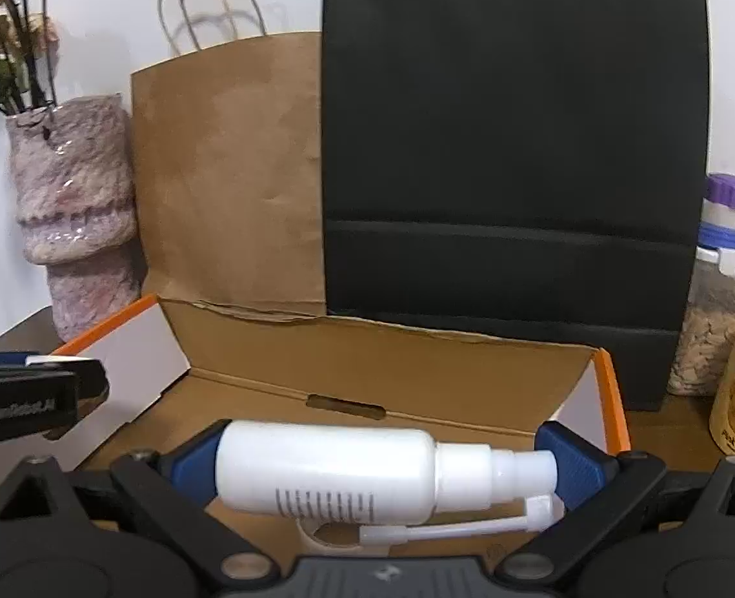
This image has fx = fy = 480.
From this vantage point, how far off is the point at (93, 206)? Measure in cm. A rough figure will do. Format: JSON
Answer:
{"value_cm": 39}
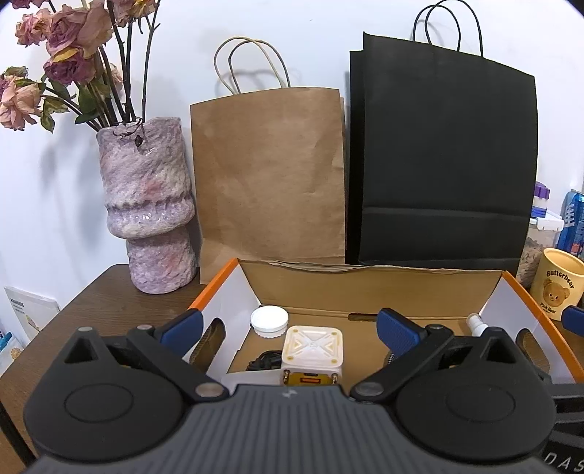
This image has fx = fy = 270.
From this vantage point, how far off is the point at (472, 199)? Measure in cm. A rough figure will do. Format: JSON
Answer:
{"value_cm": 27}
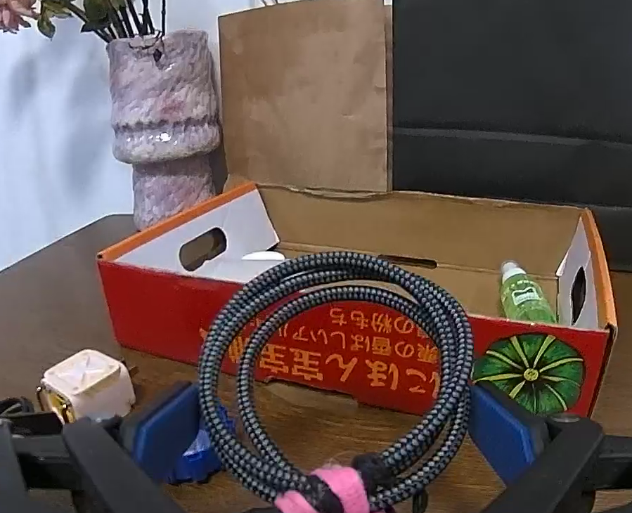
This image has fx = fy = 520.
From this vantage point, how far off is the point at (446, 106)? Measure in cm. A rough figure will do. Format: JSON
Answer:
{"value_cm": 47}
